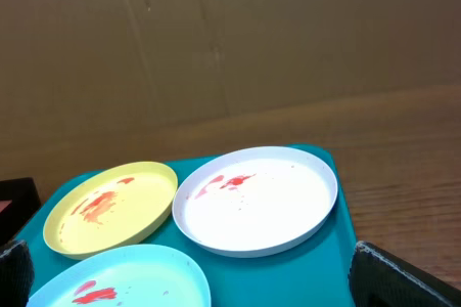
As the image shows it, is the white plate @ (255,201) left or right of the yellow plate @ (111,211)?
right

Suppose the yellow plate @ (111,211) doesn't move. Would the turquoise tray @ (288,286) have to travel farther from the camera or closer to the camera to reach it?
farther

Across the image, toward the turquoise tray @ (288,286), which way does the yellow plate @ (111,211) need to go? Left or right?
right

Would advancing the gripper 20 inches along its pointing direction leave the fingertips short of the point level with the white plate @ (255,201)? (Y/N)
N

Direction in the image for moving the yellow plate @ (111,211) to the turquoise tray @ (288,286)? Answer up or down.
down

